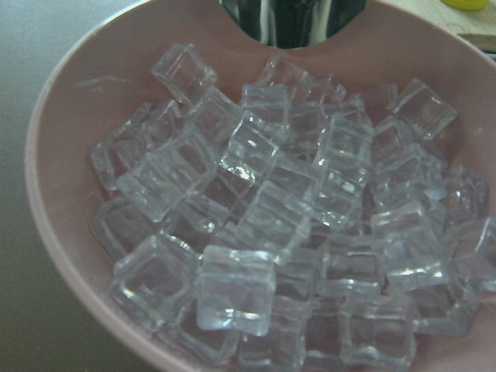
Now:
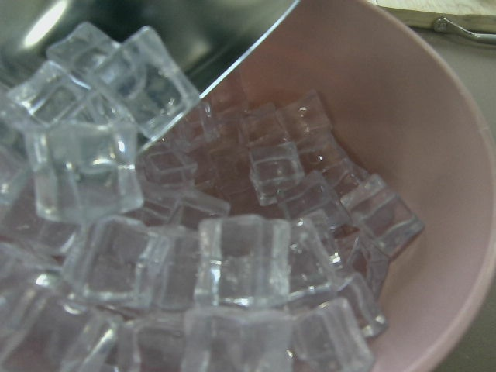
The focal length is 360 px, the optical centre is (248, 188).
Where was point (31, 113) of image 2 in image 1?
out of view
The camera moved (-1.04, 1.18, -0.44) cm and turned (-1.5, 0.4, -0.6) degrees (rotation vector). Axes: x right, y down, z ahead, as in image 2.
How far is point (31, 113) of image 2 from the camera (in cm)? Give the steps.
In image 1: out of view, so can't triangulate
Depth ≈ 9.9 cm
